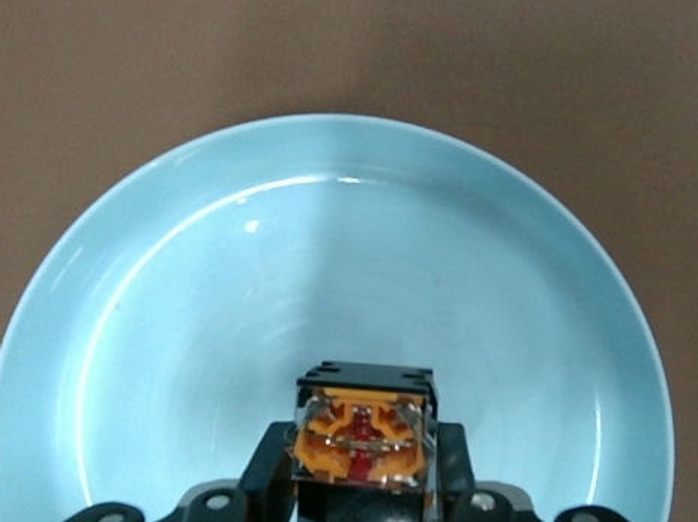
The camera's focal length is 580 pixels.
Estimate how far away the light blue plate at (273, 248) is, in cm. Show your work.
True span ≈ 17.3 cm
Edge pixels: (5, 337), (646, 324)
Apparent span = √((646 - 5)² + (337 - 324)²) = 641 px
Distance from the camera = focal length × true span / apparent span = 580 × 17.3 / 641 = 15.7 cm
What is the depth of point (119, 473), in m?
0.17
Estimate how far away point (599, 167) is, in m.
0.17
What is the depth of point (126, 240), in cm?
16.4
